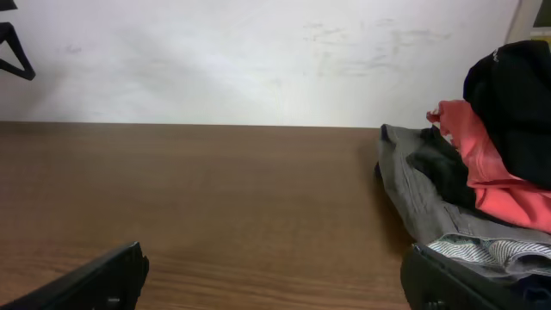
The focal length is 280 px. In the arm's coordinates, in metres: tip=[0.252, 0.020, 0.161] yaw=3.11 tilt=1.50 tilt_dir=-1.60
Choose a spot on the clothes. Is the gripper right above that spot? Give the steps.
Clothes: pixel (516, 86)
Going straight down, the gripper lands: below the picture
Error right in the picture ≈ 0.240 m
Error up in the picture ≈ 0.206 m
Picture right, in the arm's axes = (cos(yaw), sin(yaw)) = (cos(3.11), sin(3.11)) = (-1.000, 0.032)
Picture up, in the arm's axes = (-sin(yaw), cos(yaw)) = (-0.032, -1.000)
Move = error right × picture right + error up × picture up = 0.240 × (-1.000, 0.032) + 0.206 × (-0.032, -1.000) = (-0.247, -0.198) m
Target = tip + move = (0.252, 0.020) + (-0.247, -0.198) = (0.005, -0.178) m
Distance to move = √((-0.247)² + (-0.198)²) = 0.317 m
Lined up (within 0.02 m)? 0.317 ≥ 0.02, so no
